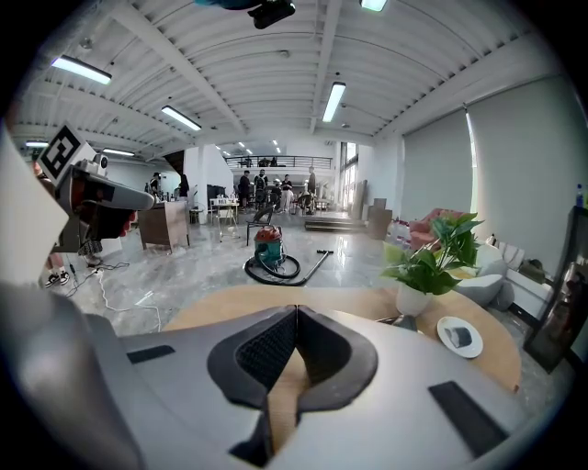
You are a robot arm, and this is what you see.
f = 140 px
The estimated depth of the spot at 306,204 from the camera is 4.372 m.
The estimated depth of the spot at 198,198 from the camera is 3.824 m.
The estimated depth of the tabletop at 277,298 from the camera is 0.395 m.
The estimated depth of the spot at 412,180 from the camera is 2.315 m.
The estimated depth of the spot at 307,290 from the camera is 0.441 m.
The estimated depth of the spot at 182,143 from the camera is 3.323 m.
